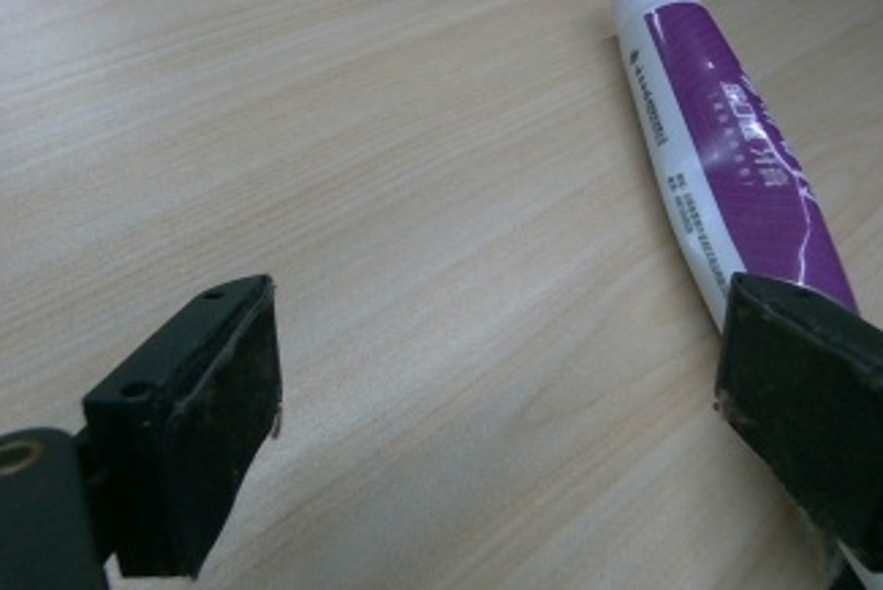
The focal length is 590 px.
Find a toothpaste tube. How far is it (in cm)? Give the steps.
Position in the image: (743, 210)
Edge pixels: (658, 176), (779, 128)
Size in the image = √((779 − 658)² + (176 − 128)²) = 130 px
Actual size ≈ 3.5 cm
Distance = focal length × actual size / size in the image = 590 × 3.5 / 130 = 15.9 cm
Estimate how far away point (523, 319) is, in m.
0.15
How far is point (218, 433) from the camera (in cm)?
7.4
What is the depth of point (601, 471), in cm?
13.0
